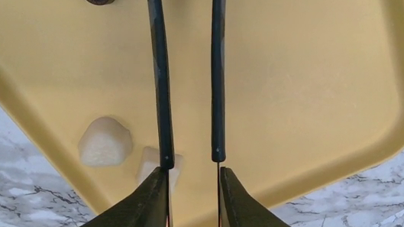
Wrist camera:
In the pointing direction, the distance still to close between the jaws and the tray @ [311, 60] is 0.076 m.
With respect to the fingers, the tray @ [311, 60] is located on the right.
